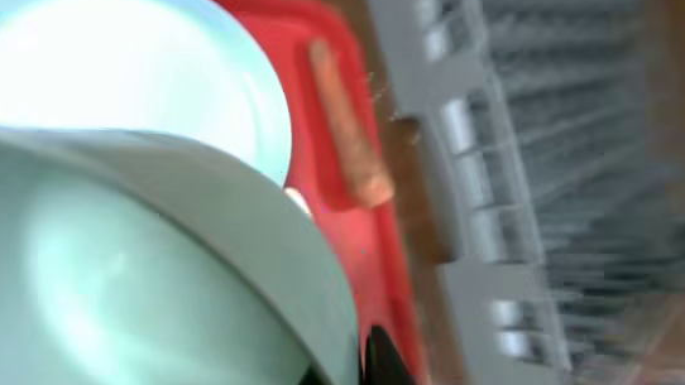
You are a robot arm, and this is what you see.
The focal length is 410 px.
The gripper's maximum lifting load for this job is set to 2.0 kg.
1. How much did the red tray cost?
The photo can't show what the tray cost.
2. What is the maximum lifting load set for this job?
2.0 kg
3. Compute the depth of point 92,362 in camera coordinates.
12.5 cm
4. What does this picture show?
A blurry close-up of a large pale green dish in front of a white round dish and a red tray holding an orange-brown stick-like object, with a grey rack-like object on a brown surface to the right.
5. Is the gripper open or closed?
I can't tell, because only a small dark part that may be the gripper shows at the bottom edge.
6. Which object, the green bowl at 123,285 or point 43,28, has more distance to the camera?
Point 43,28
